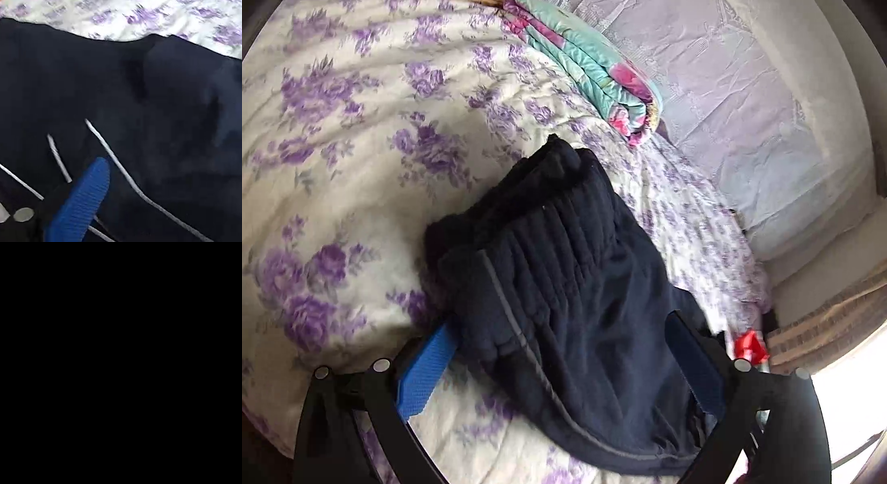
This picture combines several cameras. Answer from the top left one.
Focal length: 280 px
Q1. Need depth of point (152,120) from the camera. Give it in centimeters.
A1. 21.7 cm.

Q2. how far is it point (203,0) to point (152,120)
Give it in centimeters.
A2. 30.8 cm.

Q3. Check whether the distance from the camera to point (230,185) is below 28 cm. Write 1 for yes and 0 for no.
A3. 1

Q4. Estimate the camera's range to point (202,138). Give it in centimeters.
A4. 18.8 cm.

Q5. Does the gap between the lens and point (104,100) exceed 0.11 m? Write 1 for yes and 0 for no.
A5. 1

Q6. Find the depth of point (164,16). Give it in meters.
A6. 0.406 m.

